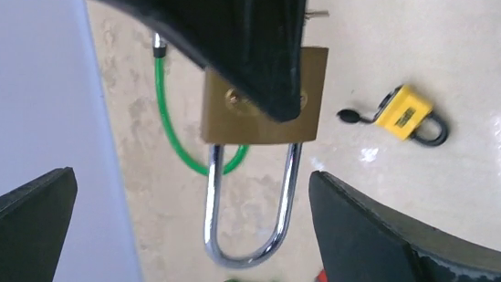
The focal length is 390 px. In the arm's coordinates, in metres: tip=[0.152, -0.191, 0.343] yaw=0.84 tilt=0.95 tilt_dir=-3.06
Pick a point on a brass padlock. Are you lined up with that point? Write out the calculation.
Brass padlock: pixel (235, 124)
Where the gripper would land if lowered vertically: (445, 81)
Gap right in the image ≈ -0.005 m
Gap up in the image ≈ 0.014 m (measured in the arm's xy plane; from this camera angle, the point appears below the landing spot)
Image right, in the arm's axes = (cos(yaw), sin(yaw)) = (cos(0.84), sin(0.84)) = (0.667, 0.745)
Image up, in the arm's axes = (-sin(yaw), cos(yaw)) = (-0.745, 0.667)
Move = gap right * image right + gap up * image up = -0.005 * (0.667, 0.745) + 0.014 * (-0.745, 0.667) = (-0.014, 0.006) m
Target = tip + move = (0.152, -0.191) + (-0.014, 0.006) = (0.138, -0.185) m
Length of the move = sqrt((-0.014)^2 + 0.006^2) = 0.015 m
Lined up (within 0.02 m)? 0.015 < 0.02, so yes
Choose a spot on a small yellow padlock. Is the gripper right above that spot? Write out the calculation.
Small yellow padlock: pixel (405, 109)
Where the gripper would land if lowered vertically: (445, 81)
Gap right in the image ≈ -0.023 m
Gap up in the image ≈ -0.028 m
Image right, in the arm's axes = (cos(yaw), sin(yaw)) = (cos(0.84), sin(0.84)) = (0.667, 0.745)
Image up, in the arm's axes = (-sin(yaw), cos(yaw)) = (-0.745, 0.667)
Move = gap right * image right + gap up * image up = -0.023 * (0.667, 0.745) + (-0.028) * (-0.745, 0.667) = (0.006, -0.036) m
Target = tip + move = (0.152, -0.191) + (0.006, -0.036) = (0.158, -0.227) m
Length of the move = sqrt(0.006^2 + (-0.036)^2) = 0.036 m
Lined up (within 0.02 m)? 0.036 >= 0.02, so no
